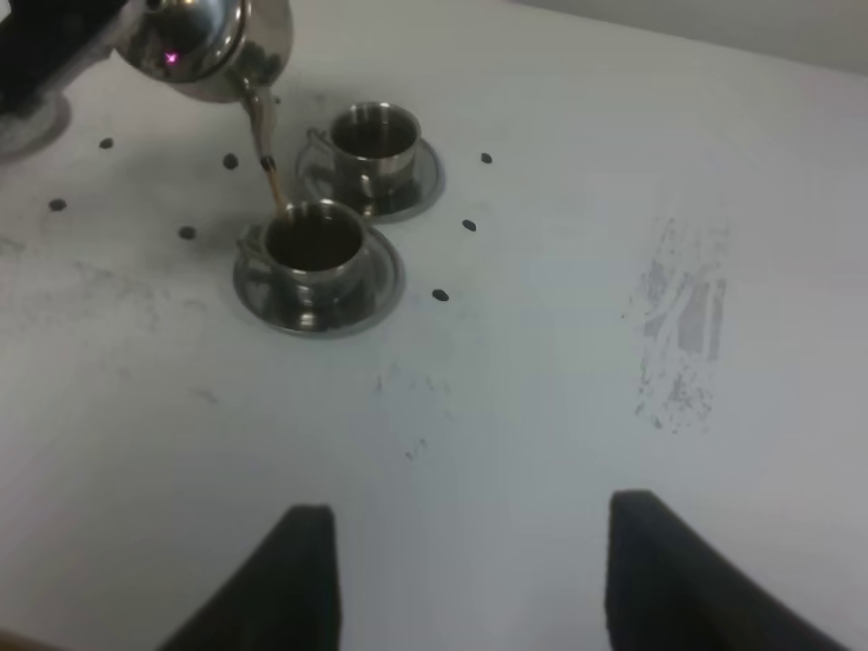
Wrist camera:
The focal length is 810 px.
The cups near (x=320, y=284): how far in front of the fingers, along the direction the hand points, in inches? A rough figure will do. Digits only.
12
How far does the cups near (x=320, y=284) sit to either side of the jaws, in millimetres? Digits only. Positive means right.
-63
